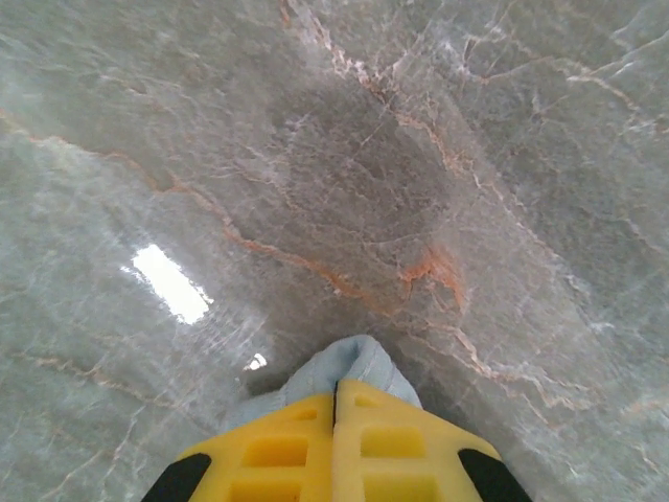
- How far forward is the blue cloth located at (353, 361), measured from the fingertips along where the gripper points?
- Something like 0.011 m.
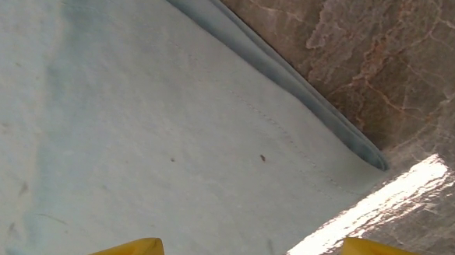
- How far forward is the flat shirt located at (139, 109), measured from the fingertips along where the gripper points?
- Something like 0.070 m.
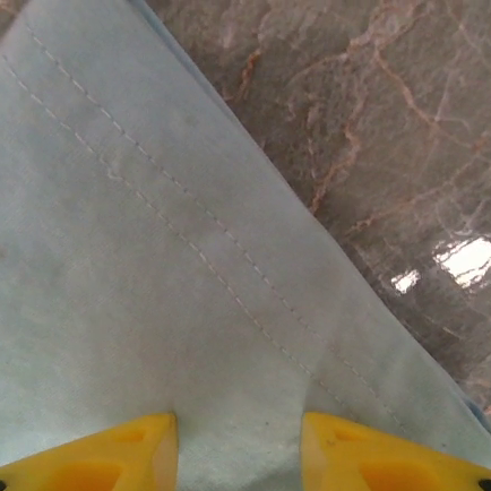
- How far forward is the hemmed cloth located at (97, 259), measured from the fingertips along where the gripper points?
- Something like 0.009 m.
